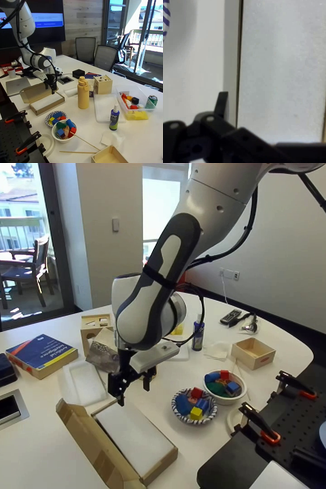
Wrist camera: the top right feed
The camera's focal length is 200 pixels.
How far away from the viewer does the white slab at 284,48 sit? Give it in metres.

About 0.29m.

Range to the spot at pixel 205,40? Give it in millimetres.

That's 277mm.

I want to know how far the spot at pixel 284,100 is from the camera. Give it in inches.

12in, roughly.

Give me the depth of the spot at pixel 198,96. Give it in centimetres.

Looks like 30cm.

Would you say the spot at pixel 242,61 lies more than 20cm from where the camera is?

yes

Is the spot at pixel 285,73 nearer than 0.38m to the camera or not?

yes

